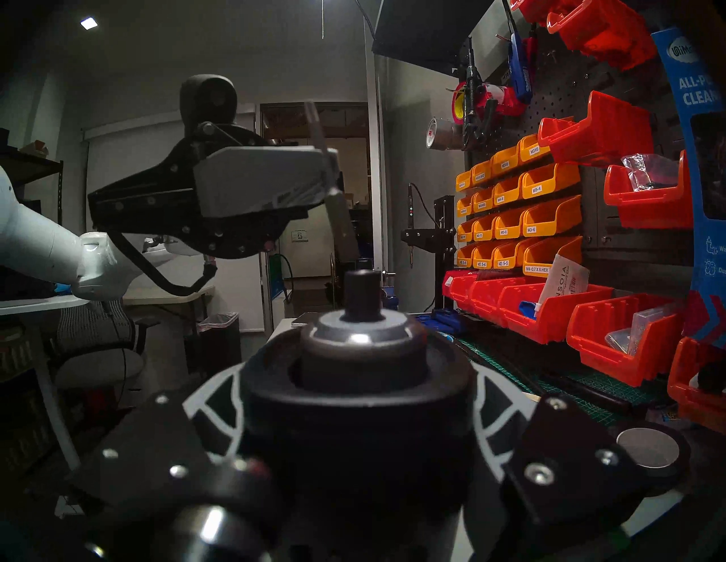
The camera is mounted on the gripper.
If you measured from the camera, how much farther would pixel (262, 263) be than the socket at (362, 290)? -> 2.32 metres.
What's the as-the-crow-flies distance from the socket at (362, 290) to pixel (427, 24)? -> 1.00 metres.
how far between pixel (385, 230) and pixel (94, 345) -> 1.81 metres.
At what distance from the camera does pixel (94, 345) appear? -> 1.35 metres.
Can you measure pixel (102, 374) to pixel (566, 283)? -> 2.00 metres.
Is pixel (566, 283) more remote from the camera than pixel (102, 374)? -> No.
